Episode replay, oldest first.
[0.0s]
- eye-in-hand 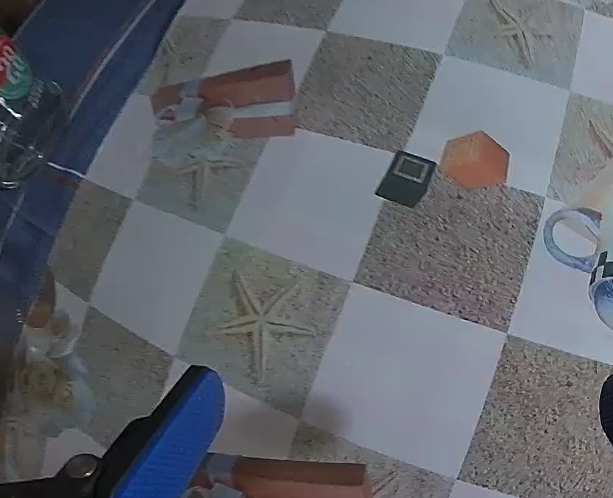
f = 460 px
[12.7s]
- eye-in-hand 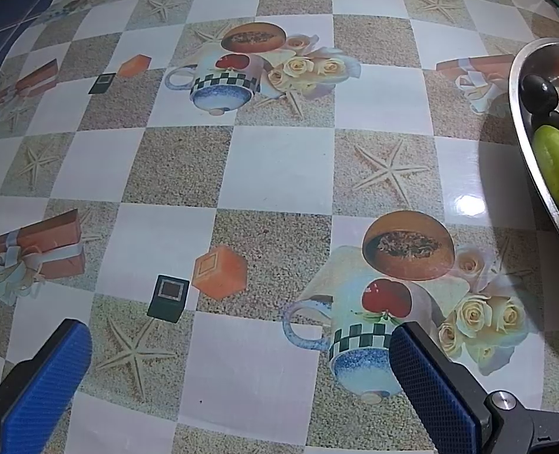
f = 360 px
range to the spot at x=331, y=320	18cm
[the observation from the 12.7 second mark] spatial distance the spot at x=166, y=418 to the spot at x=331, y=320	10cm
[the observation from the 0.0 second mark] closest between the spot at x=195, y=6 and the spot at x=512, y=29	The spot at x=512, y=29
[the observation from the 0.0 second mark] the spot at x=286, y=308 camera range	19cm
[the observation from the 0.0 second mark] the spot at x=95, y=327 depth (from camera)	22cm
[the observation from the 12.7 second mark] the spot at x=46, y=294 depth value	20cm
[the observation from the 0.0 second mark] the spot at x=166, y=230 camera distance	23cm
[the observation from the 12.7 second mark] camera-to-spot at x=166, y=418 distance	16cm
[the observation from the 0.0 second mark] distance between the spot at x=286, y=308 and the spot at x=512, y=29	18cm
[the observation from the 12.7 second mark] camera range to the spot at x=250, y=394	17cm
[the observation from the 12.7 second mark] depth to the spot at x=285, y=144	22cm
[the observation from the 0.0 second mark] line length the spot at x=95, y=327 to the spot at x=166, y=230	7cm
